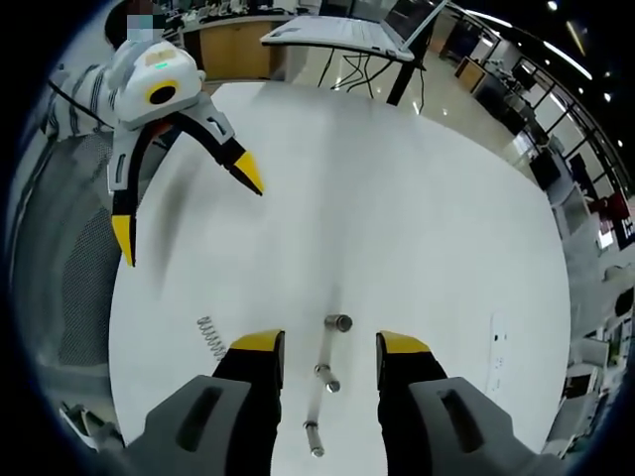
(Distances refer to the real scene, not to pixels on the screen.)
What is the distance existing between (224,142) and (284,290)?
0.164 meters

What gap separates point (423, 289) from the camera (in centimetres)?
24.5

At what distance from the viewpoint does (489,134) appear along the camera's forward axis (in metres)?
2.129

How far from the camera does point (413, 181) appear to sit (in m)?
0.308

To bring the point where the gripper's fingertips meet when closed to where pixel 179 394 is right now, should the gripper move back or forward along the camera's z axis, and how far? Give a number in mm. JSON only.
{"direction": "back", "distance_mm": 83}

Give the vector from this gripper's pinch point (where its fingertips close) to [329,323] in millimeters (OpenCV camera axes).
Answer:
(0, 22, 79)

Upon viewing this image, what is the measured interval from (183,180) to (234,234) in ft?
0.415

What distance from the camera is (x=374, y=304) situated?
22.7 cm

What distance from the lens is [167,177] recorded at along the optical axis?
0.238m

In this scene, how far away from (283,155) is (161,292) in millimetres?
246

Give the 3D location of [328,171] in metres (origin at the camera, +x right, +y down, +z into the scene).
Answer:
(0.004, -0.100, 0.284)

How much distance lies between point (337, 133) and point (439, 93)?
3233 mm

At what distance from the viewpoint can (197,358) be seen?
170 millimetres

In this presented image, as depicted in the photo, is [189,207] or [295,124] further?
[295,124]

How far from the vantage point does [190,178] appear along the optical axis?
24.4 cm

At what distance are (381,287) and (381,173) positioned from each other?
172 millimetres

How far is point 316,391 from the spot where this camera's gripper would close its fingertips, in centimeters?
11.2

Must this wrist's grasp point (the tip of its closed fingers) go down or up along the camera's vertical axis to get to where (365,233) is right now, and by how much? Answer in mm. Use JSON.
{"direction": "up", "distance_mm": 73}

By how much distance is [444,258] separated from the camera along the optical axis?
0.875ft

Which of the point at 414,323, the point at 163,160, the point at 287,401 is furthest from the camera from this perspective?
the point at 163,160

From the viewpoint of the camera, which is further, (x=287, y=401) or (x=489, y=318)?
(x=489, y=318)

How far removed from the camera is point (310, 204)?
0.259 meters

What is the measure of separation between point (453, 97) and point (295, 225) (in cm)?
378.3

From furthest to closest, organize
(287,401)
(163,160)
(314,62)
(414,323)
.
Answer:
(314,62) > (163,160) > (414,323) > (287,401)

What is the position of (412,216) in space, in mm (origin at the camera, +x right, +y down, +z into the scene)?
(123, -37, 281)

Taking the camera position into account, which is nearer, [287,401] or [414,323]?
[287,401]

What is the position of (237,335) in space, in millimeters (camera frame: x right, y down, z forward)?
(-92, 97, 190)
